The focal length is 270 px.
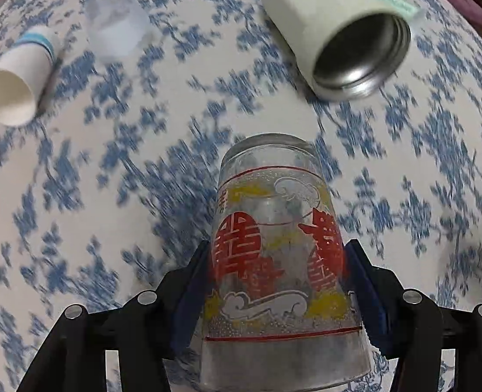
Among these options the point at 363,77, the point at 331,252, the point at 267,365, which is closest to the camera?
the point at 267,365

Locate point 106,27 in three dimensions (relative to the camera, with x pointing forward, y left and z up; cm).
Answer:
(18.3, 12.8, 14.5)

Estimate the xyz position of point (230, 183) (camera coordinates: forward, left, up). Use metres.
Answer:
(0.108, 0.004, 0.005)

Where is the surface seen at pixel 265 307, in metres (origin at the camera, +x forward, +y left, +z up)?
(0.074, -0.006, -0.033)

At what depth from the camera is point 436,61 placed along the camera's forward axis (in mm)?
239

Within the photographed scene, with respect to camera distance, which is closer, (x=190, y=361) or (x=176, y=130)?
(x=190, y=361)

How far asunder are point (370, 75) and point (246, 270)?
20.0 centimetres

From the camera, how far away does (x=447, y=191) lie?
0.584ft

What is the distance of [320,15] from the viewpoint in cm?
14.0

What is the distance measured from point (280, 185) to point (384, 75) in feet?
0.551

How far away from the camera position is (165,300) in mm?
76

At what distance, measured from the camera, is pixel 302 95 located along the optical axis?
0.202m

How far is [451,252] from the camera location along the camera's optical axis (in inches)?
6.32

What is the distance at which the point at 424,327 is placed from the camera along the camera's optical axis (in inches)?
2.04

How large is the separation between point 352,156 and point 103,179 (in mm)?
181

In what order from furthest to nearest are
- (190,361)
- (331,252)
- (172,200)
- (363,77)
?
1. (363,77)
2. (172,200)
3. (190,361)
4. (331,252)

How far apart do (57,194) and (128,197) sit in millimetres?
63

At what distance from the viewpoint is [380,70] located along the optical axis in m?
0.187

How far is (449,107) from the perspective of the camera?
212 mm

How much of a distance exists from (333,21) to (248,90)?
0.089 metres

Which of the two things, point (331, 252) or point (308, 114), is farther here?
point (308, 114)

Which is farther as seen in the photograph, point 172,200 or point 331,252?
point 172,200

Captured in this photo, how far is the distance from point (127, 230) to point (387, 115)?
0.734 feet
